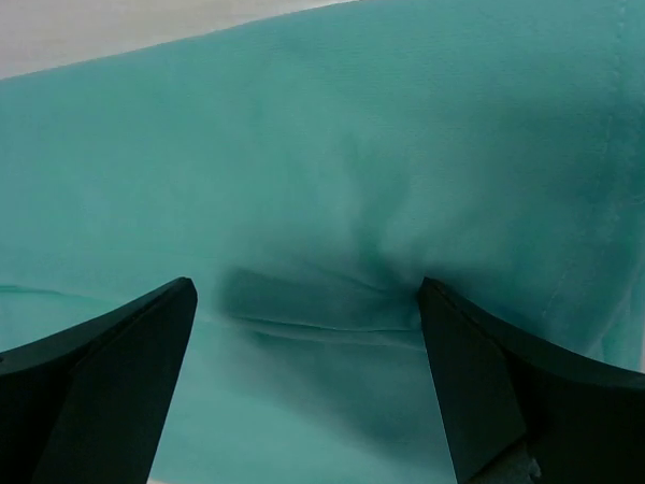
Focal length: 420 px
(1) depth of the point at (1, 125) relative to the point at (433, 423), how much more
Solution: 1.6 inches
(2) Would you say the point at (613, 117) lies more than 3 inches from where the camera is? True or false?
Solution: True
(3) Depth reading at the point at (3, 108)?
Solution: 8.0 inches
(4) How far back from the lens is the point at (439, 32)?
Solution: 4.8 inches
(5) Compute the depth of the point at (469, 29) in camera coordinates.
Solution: 4.7 inches
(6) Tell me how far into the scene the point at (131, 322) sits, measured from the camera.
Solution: 4.0 inches
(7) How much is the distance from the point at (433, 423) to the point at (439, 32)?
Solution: 5.5 inches
